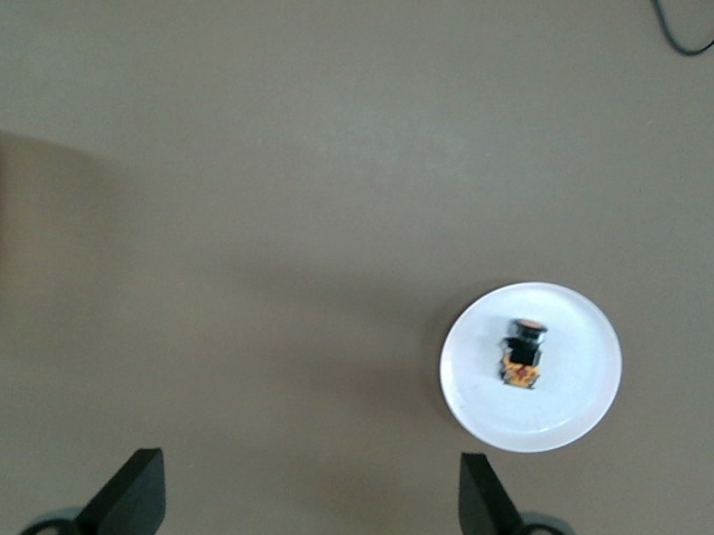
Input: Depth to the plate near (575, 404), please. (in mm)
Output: I'd estimate 547 millimeters.
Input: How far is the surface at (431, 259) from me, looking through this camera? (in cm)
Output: Somewhere near 54.5 centimeters.
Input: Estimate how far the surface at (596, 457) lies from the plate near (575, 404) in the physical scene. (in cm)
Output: Roughly 7.0 centimeters in a straight line.
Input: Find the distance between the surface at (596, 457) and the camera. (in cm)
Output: The surface at (596, 457) sits about 55.7 centimeters away.
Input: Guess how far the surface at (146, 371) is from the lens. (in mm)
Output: Roughly 588 millimeters from the viewpoint.
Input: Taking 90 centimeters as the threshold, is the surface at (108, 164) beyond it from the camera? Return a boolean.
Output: False
